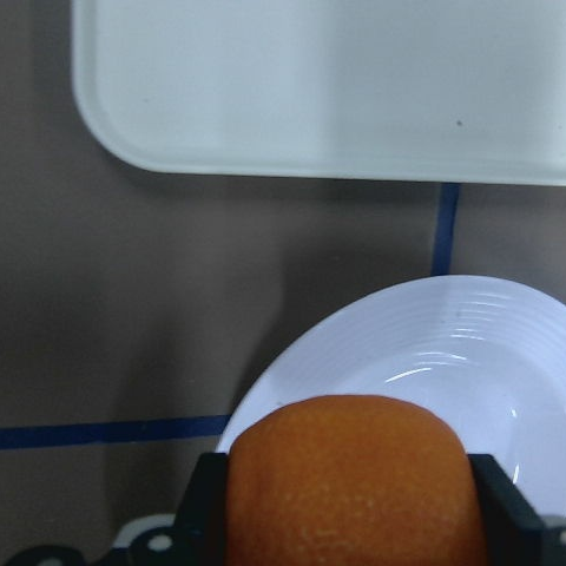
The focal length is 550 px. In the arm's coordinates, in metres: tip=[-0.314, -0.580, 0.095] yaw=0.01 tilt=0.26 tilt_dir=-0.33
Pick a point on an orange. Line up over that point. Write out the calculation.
Orange: at (354, 480)
Where the gripper would land: (343, 480)
Gap right in the picture ≈ -0.002 m
Gap up in the picture ≈ 0.008 m
Picture right, in the arm's axes = (cos(yaw), sin(yaw)) = (cos(0.01), sin(0.01)) = (1.000, 0.010)
Picture up, in the arm's axes = (-sin(yaw), cos(yaw)) = (-0.010, 1.000)
Move = gap right × picture right + gap up × picture up = -0.002 × (1.000, 0.010) + 0.008 × (-0.010, 1.000) = (-0.002, 0.008) m
New position = tip + move = (-0.314, -0.580) + (-0.002, 0.008) = (-0.316, -0.572) m
Length of the move = √((-0.002)² + 0.008²) = 0.008 m
Lined up before the move (within 0.02 m)? 0.008 < 0.02, so yes
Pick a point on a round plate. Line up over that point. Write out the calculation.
Round plate: at (488, 353)
Where the gripper would land: (343, 480)
Gap right in the picture ≈ 0.091 m
Gap up in the picture ≈ 0.010 m
Picture right, in the arm's axes = (cos(yaw), sin(yaw)) = (cos(0.01), sin(0.01)) = (1.000, 0.010)
Picture up, in the arm's axes = (-sin(yaw), cos(yaw)) = (-0.010, 1.000)
Move = gap right × picture right + gap up × picture up = 0.091 × (1.000, 0.010) + 0.010 × (-0.010, 1.000) = (0.091, 0.011) m
New position = tip + move = (-0.314, -0.580) + (0.091, 0.011) = (-0.223, -0.569) m
Length of the move = √(0.091² + 0.011²) = 0.092 m
Lined up before the move (within 0.02 m)? 0.092 ≥ 0.02, so no
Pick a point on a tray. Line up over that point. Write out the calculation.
Tray: at (501, 91)
Where the gripper would land: (343, 480)
Gap right in the picture ≈ 0.105 m
Gap up in the picture ≈ 0.126 m
Picture right, in the arm's axes = (cos(yaw), sin(yaw)) = (cos(0.01), sin(0.01)) = (1.000, 0.010)
Picture up, in the arm's axes = (-sin(yaw), cos(yaw)) = (-0.010, 1.000)
Move = gap right × picture right + gap up × picture up = 0.105 × (1.000, 0.010) + 0.126 × (-0.010, 1.000) = (0.104, 0.127) m
New position = tip + move = (-0.314, -0.580) + (0.104, 0.127) = (-0.210, -0.453) m
Length of the move = √(0.104² + 0.127²) = 0.164 m
Lined up before the move (within 0.02 m)? 0.164 ≥ 0.02, so no
